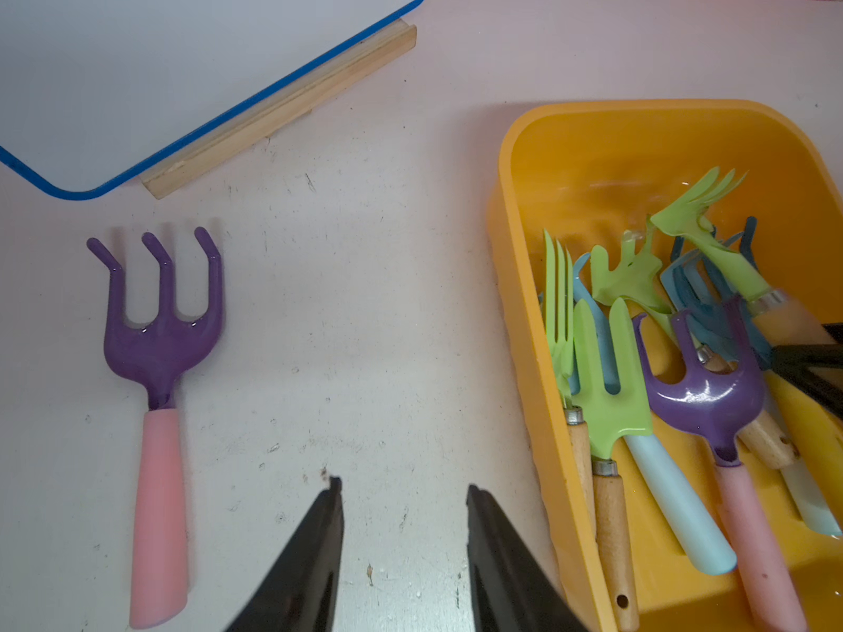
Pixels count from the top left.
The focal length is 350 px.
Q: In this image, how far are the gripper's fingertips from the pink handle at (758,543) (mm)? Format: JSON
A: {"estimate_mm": 273}
